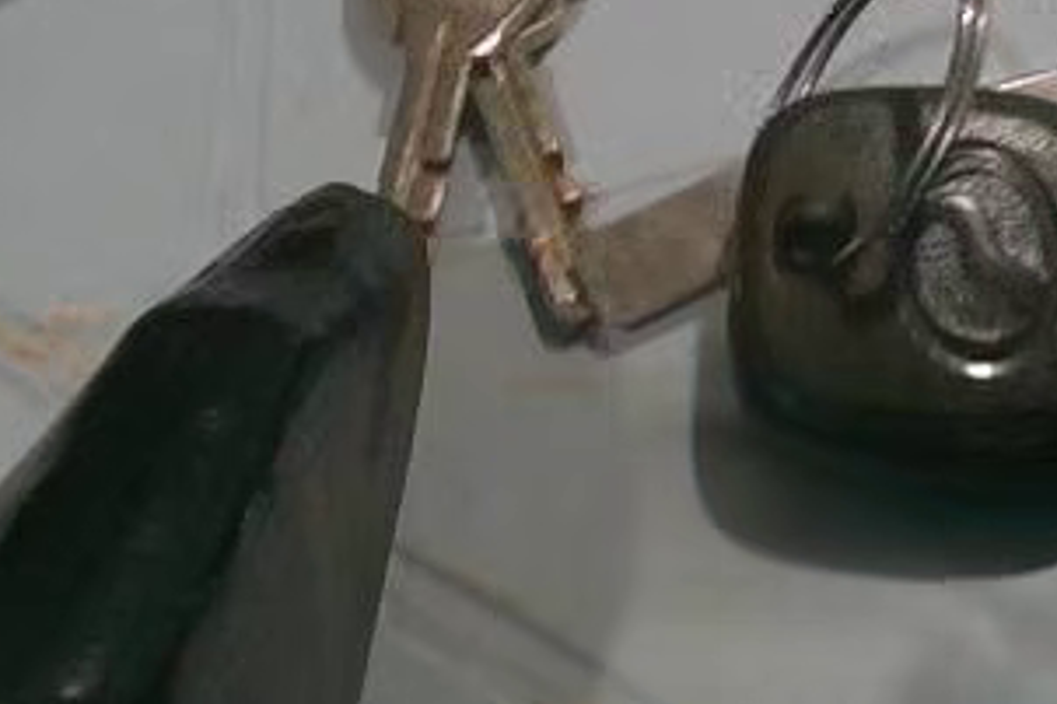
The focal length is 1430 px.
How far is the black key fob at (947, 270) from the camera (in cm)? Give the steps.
Physical size ~ 2.5 cm
Edges: (937, 479), (955, 133)
Size in the image = sqrt((955 - 937)**2 + (479 - 133)**2) = 346 px
Distance = focal length * physical size / size in the image = 1430 * 2.5 / 346 = 10.3 cm
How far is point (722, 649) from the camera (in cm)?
9.6
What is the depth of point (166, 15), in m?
0.141
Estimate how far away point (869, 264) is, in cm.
9.8
